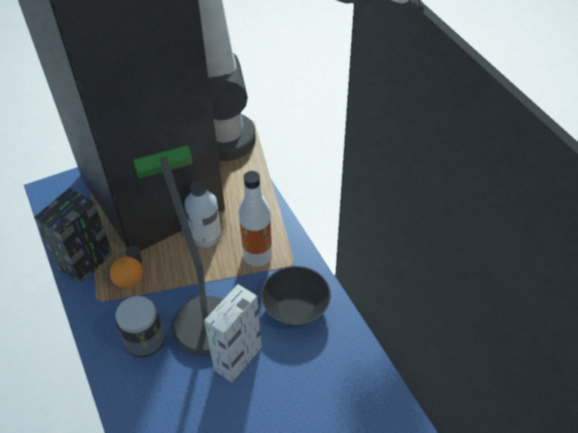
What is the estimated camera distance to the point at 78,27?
0.987m

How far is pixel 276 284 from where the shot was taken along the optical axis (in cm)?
131.7

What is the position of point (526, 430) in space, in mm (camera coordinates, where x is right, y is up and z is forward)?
(547, -493, 1561)

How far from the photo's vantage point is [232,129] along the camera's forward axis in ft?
5.009

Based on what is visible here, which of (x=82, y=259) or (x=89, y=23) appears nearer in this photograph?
(x=89, y=23)

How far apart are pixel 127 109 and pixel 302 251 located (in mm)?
464

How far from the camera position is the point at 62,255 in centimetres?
129.3

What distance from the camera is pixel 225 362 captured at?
3.792ft

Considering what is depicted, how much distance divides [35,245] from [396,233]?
4.858ft

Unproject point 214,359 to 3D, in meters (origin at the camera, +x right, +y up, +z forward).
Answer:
(-0.129, -0.249, 1.180)

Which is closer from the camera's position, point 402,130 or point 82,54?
point 82,54

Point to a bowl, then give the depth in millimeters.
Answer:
(295, 295), 1317 millimeters

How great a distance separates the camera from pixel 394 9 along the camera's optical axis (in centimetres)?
144.3

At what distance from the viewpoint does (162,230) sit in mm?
1390

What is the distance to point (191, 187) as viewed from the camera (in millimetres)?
1302

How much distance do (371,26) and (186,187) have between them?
585 millimetres

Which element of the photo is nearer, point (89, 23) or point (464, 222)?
point (89, 23)

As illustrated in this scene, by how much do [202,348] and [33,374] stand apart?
126.9 centimetres

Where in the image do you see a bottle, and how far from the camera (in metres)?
[255, 223], 1.261 metres
